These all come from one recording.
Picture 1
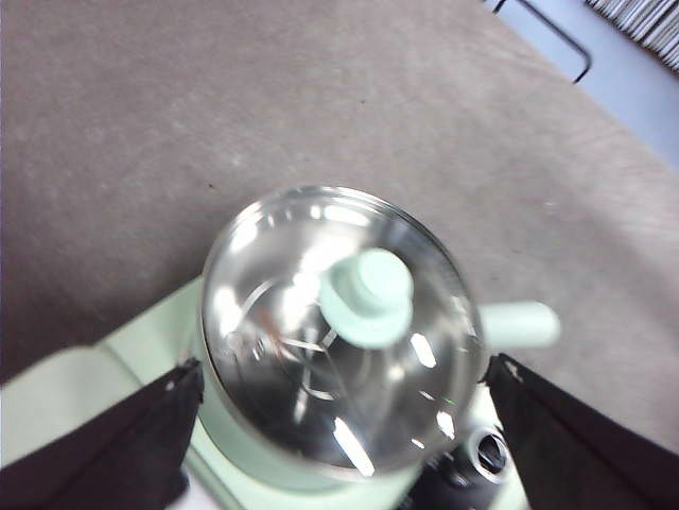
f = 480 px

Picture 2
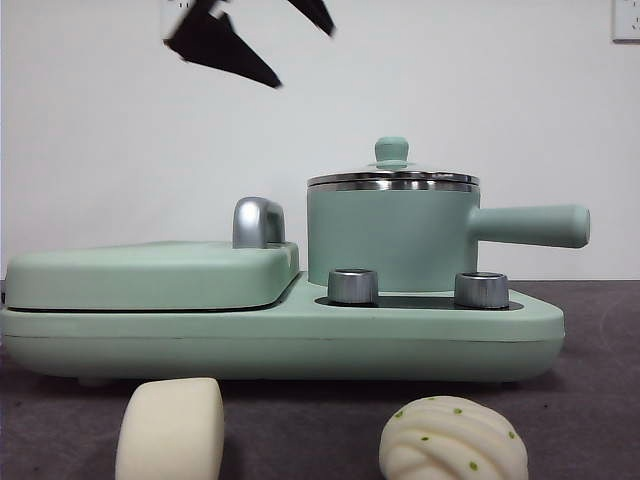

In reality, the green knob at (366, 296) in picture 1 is 4.5cm wide.
